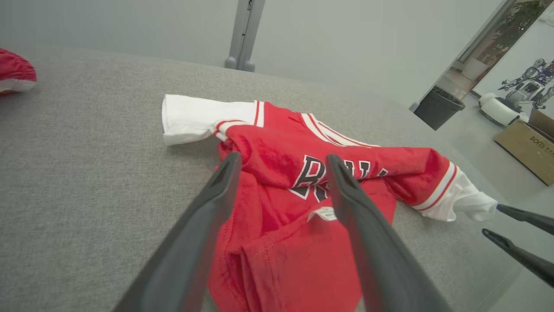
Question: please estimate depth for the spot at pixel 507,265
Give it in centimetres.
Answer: Depth: 31.1 cm.

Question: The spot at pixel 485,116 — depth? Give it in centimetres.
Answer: It's about 262.3 cm away.

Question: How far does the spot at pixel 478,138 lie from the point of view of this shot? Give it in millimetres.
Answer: About 1967 mm from the camera.

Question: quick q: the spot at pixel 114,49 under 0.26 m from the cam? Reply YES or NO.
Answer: NO

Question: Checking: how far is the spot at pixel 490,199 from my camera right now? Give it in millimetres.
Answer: Depth: 251 mm.

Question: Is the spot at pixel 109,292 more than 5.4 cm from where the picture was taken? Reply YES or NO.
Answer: YES

